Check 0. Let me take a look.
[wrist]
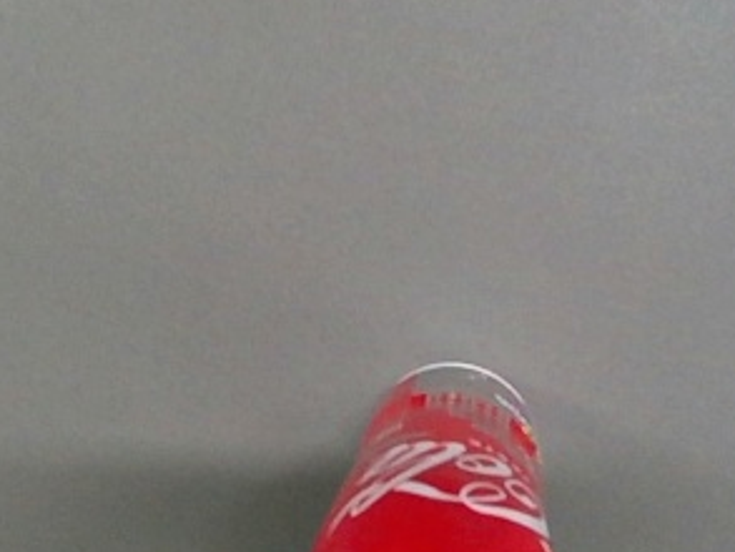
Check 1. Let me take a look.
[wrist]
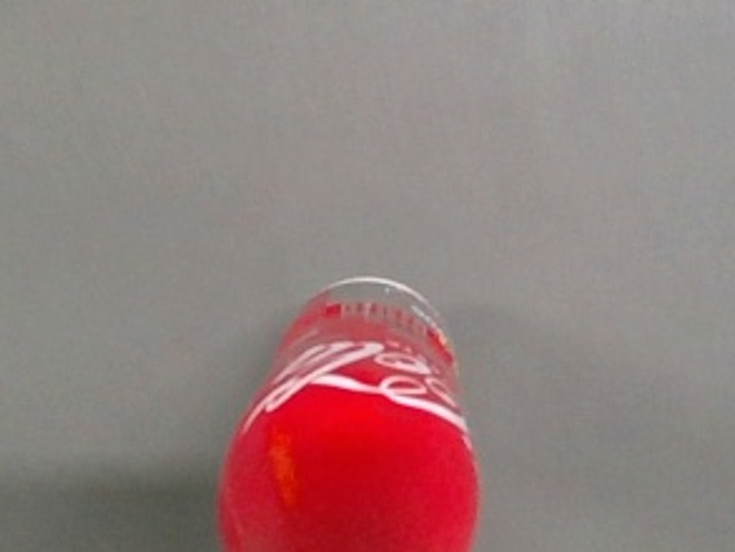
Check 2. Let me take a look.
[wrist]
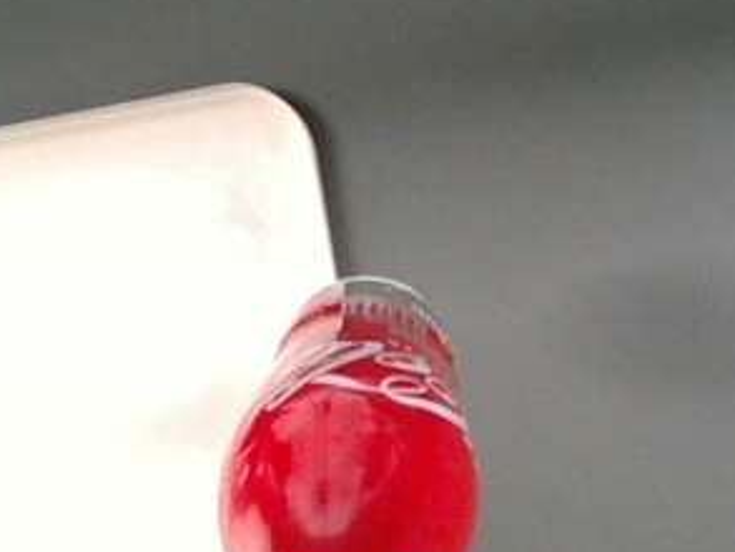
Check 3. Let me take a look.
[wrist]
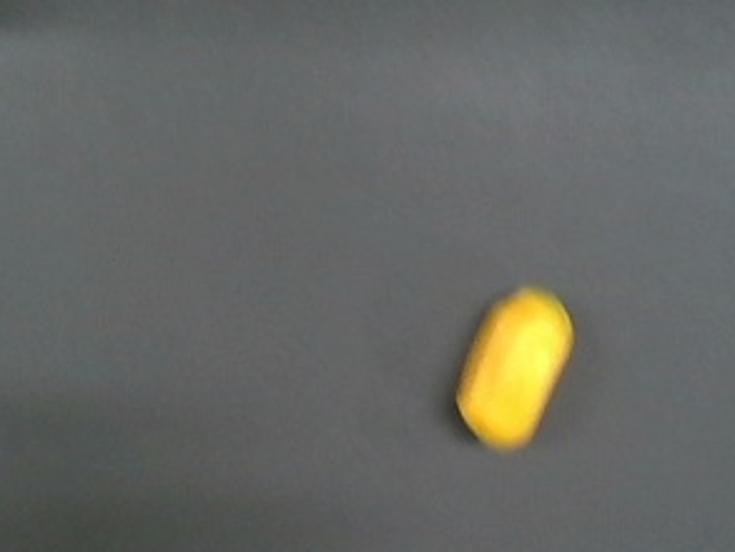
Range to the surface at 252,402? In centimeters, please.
53.2 centimeters
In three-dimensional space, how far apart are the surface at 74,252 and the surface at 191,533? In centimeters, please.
16.8 centimeters
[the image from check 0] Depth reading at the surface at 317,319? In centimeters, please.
29.9 centimeters
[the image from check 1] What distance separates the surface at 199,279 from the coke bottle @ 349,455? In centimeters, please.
18.3 centimeters
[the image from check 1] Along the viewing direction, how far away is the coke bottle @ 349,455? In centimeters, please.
15.8 centimeters
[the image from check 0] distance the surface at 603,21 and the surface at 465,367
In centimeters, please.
10.9 centimeters
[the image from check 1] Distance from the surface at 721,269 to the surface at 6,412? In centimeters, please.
25.3 centimeters
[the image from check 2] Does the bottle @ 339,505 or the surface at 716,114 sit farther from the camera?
the surface at 716,114
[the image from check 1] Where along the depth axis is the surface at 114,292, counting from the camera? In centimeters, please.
33.1 centimeters
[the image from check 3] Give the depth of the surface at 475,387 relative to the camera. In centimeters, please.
50.3 centimeters
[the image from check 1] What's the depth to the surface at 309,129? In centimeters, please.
32.7 centimeters
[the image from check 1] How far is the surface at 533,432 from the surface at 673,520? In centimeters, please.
6.2 centimeters
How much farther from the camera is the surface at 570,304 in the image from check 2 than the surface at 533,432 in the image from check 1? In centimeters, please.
11.2 centimeters
